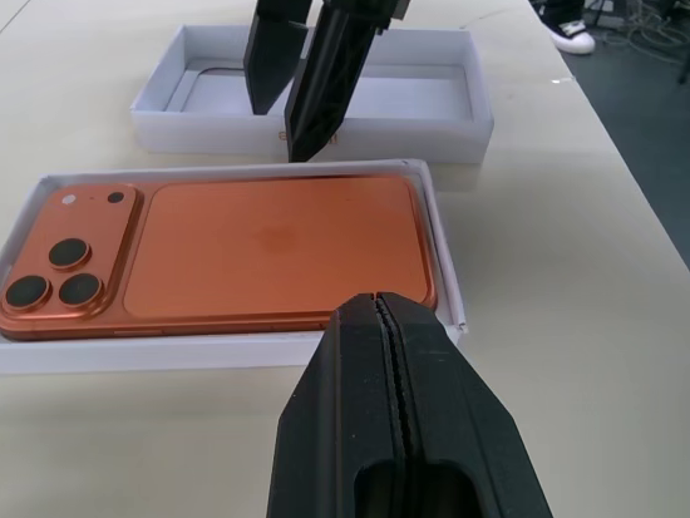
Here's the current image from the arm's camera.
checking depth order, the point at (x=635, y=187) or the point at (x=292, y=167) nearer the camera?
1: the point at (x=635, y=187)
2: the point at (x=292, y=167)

2

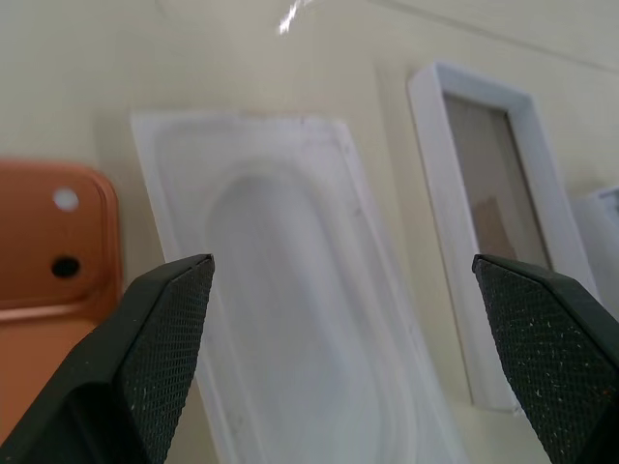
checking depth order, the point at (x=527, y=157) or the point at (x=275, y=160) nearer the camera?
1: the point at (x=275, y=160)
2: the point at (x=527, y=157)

1

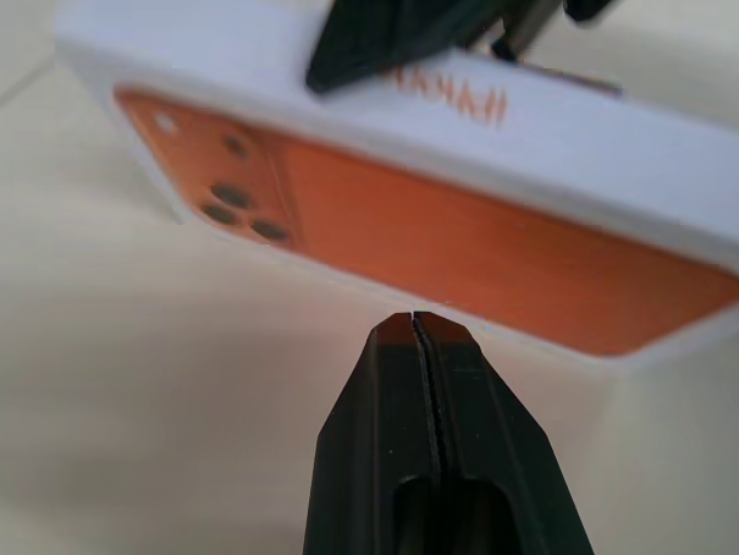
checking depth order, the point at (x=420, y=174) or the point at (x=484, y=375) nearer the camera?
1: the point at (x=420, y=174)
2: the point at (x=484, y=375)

2

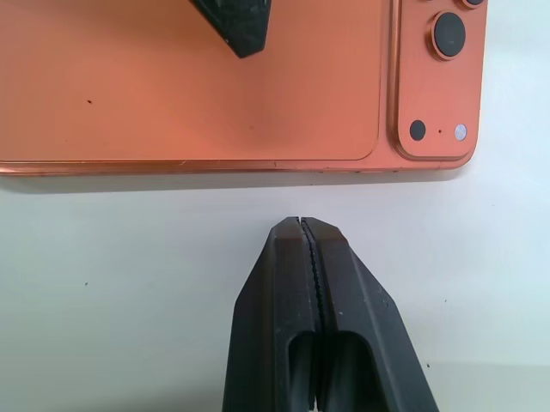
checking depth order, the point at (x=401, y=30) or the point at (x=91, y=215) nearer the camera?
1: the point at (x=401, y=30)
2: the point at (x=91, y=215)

2

